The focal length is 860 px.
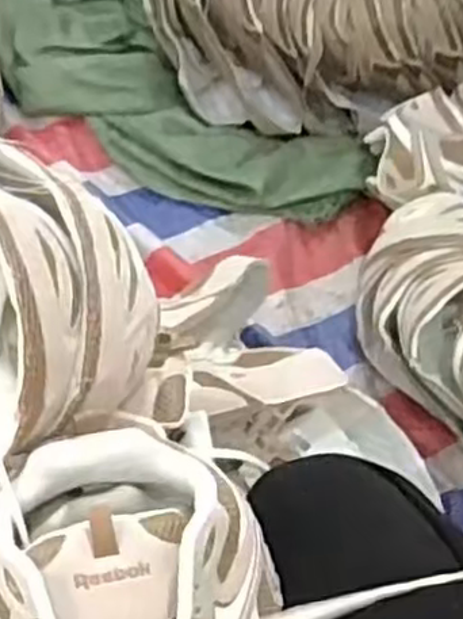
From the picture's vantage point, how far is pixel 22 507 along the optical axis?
39.6 centimetres

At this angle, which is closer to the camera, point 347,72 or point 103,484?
point 103,484

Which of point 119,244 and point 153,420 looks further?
point 153,420

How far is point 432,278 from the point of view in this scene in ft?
2.84

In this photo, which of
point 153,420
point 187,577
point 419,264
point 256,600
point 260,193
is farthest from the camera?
point 260,193

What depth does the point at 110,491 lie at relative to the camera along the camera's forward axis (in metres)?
0.43

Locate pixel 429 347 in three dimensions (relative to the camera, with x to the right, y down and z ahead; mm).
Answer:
(204, 42, 908)

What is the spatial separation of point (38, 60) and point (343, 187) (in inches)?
15.61

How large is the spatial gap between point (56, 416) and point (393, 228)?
63.3 cm

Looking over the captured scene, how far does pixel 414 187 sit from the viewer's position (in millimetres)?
972

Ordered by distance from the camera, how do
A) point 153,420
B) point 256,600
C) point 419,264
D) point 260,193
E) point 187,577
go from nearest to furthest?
1. point 187,577
2. point 256,600
3. point 153,420
4. point 419,264
5. point 260,193

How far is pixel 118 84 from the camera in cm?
105.3

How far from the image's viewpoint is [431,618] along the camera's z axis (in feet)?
1.53

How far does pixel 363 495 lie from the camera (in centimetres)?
48.6

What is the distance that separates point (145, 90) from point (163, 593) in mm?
796

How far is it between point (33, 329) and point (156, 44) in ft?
2.71

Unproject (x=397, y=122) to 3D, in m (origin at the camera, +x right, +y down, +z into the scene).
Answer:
(0.176, -0.195, 0.980)

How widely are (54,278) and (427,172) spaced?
66.1cm

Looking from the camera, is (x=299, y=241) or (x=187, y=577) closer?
(x=187, y=577)

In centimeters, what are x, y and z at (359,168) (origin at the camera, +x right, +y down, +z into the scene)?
(14.7, -15.9, 105.1)

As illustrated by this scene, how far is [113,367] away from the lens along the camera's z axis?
418mm

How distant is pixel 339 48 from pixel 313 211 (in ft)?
0.57

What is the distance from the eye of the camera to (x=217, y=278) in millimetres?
709
